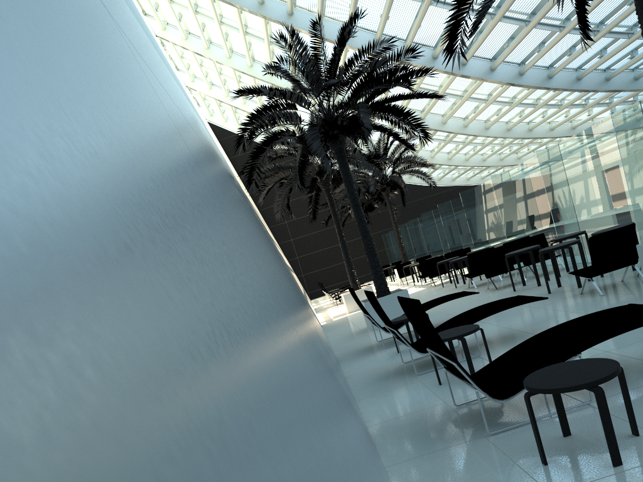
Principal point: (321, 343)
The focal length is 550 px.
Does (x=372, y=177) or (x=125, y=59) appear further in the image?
(x=372, y=177)

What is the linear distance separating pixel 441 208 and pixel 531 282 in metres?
9.08

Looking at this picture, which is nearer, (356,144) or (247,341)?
(247,341)

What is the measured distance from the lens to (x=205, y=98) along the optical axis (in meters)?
32.7

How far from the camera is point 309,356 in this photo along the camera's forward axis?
3023 mm

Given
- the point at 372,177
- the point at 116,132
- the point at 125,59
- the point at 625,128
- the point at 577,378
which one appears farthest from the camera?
the point at 372,177

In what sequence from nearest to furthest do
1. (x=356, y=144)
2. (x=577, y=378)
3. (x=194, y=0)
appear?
(x=577, y=378)
(x=356, y=144)
(x=194, y=0)

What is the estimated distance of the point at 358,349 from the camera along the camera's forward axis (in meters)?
10.1

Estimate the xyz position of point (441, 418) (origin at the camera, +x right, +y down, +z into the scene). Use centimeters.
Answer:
(107, 68, 488)

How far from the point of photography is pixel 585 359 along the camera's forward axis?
3.52 m

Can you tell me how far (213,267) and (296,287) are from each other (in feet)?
31.1

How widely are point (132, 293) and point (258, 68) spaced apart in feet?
83.6

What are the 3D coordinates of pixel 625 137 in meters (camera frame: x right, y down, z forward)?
(4.95, -3.35, 8.93)

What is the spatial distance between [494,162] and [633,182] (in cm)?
2258

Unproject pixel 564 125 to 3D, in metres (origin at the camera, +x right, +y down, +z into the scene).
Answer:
(10.63, -9.52, 23.93)

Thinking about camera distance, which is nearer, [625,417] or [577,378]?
[577,378]

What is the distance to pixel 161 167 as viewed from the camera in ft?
4.79

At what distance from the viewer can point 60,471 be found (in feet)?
1.03

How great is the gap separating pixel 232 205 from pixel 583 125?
24.7m

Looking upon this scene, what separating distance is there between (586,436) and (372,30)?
687 inches

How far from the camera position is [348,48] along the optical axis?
17.6 metres

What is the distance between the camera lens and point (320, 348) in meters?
5.28

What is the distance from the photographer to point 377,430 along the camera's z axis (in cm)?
510
